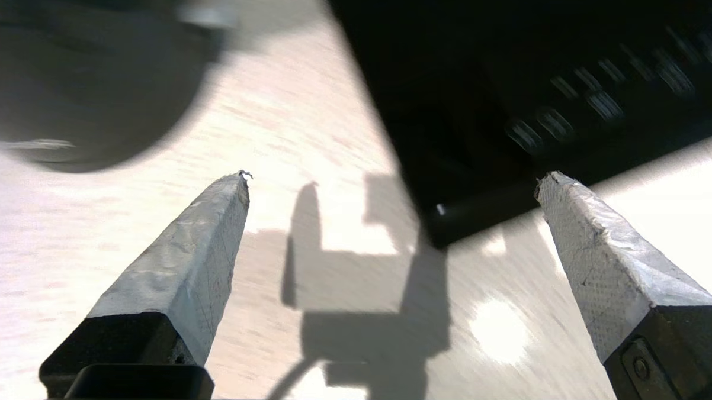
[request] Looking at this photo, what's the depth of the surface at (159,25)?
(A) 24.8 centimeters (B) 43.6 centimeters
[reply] A
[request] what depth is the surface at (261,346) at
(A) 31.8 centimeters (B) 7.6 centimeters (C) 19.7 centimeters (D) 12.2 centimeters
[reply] C
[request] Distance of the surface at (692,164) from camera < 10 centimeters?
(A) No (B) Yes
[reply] A
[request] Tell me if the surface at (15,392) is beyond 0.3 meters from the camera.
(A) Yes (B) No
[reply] B
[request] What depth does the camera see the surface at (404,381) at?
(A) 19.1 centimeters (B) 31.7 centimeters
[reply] A
